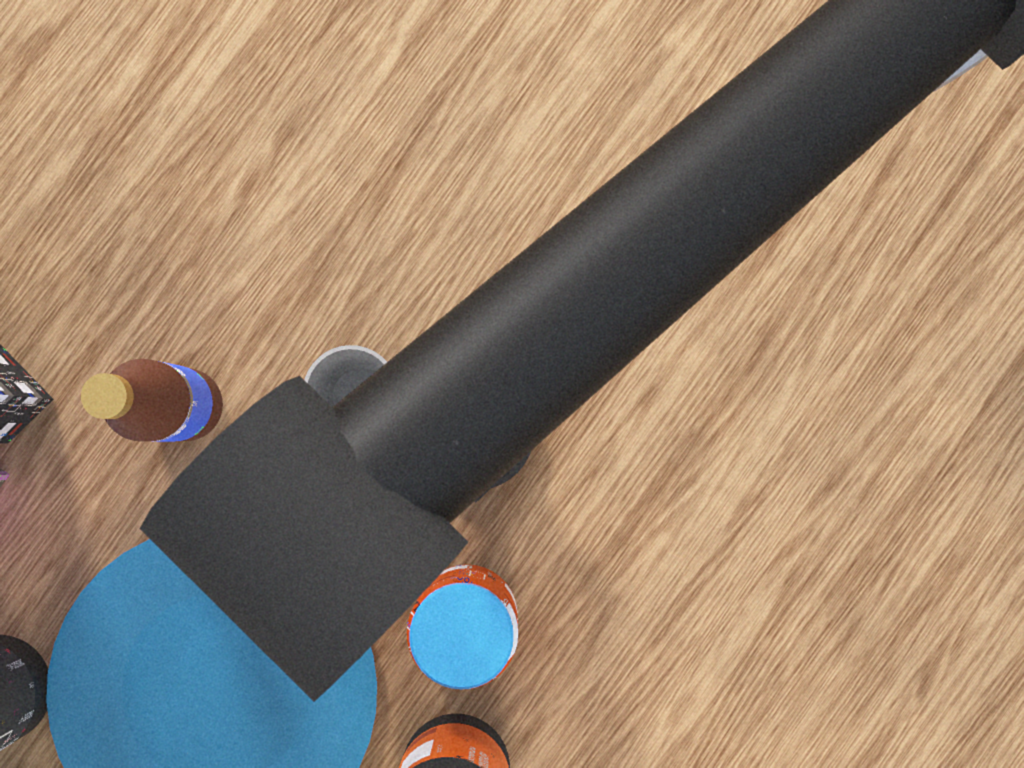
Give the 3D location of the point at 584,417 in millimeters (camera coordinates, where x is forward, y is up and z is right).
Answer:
(1141, -28, 60)

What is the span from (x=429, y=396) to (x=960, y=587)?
807 millimetres

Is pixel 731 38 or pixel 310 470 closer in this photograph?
pixel 310 470

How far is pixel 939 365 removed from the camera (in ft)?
3.749

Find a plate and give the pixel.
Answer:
[188, 683]

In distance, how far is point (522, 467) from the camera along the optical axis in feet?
3.739

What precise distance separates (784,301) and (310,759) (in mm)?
537

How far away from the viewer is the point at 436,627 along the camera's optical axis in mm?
1004

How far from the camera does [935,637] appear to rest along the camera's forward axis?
3.720ft

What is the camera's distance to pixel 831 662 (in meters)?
1.133

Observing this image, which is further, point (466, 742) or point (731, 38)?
point (731, 38)

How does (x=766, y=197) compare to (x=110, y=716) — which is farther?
(x=110, y=716)

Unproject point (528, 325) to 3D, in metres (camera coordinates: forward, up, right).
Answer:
(0.464, 0.020, 0.006)

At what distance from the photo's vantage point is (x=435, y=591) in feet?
3.304

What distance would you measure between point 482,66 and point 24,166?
0.388 m

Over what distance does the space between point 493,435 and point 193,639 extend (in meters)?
0.745

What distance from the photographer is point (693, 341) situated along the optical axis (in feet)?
3.752

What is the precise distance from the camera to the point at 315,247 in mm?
1147
